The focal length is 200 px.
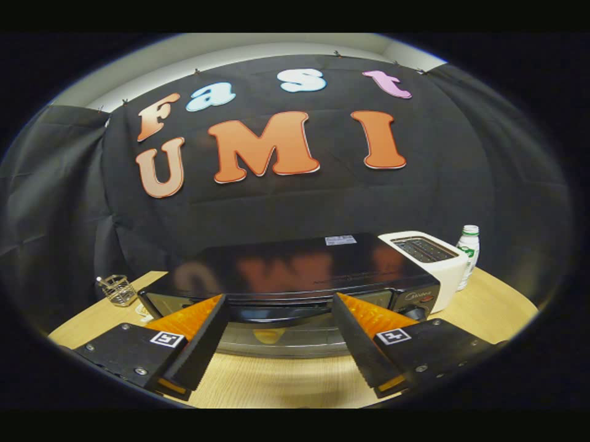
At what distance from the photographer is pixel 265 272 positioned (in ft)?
0.842

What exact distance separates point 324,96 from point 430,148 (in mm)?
469

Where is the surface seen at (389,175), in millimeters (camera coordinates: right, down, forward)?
(348, -193, 662)

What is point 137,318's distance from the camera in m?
0.370

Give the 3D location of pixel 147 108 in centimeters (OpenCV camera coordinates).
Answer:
(-68.4, -63.8, 61.0)

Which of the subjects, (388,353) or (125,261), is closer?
(388,353)

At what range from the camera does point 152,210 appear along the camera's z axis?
2.429 ft

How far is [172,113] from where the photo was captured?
0.625m

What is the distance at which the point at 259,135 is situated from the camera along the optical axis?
0.650m

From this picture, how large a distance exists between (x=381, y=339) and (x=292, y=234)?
25.95 inches

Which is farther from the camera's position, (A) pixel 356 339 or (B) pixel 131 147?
(B) pixel 131 147

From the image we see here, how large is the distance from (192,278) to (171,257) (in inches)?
27.63

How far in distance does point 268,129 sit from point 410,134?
536 mm

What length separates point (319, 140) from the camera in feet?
2.117

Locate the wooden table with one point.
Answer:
(275,383)

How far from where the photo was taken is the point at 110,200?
0.731m

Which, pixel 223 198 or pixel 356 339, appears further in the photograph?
pixel 223 198

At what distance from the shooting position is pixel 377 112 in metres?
0.602

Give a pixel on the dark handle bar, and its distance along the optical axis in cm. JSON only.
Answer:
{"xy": [278, 314], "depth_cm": 17.0}
